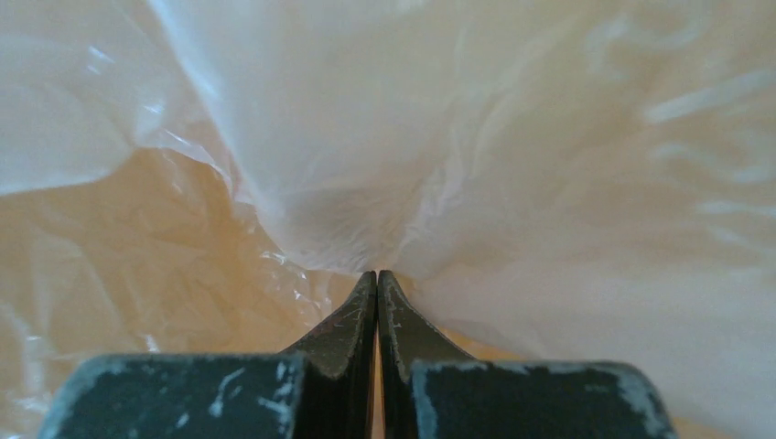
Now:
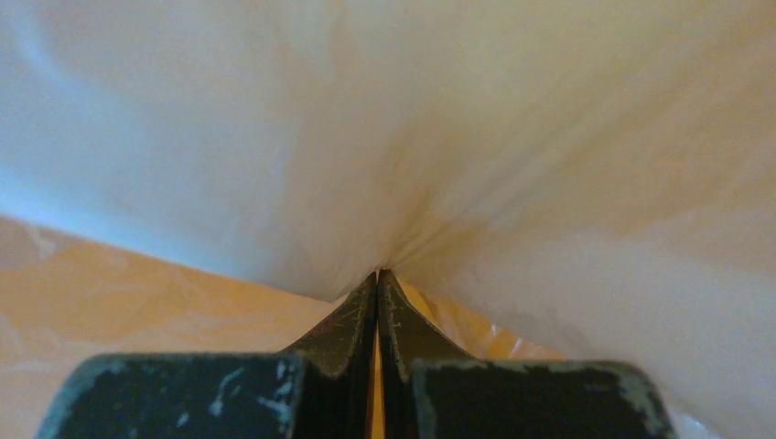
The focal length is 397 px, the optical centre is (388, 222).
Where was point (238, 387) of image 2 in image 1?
on the gripper
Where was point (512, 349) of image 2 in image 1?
[497, 357]
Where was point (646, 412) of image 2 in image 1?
on the gripper
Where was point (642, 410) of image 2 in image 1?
on the gripper
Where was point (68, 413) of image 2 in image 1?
on the gripper
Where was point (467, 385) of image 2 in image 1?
on the gripper
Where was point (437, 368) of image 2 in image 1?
on the gripper
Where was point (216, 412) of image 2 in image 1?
on the gripper
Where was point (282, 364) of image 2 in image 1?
on the gripper
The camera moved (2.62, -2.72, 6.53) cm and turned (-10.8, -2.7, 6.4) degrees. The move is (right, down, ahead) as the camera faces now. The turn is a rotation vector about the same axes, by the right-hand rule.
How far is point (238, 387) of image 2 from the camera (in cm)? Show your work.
Same point in image 1: it moves with the camera, so can't triangulate
Depth by eye: about 3.2 cm
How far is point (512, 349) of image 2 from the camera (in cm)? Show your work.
Same point in image 1: (497, 357)
Lens distortion: small
Corrected for the turn = (497, 357) rotated by (10.8, 2.7, -6.4) degrees = (522, 266)
Disparity in y = 266 - 349 = -83 px
Pixels from centre = 266 - 222 = 44 px
Depth = (focal length * move down - pixels from centre * move ahead) / disparity = (397 * (-2.72) - 44 * 6.53) / (-83) = (-1079.84 - 287.32) / (-83) = -1367.16 / (-83) = 16.5 cm
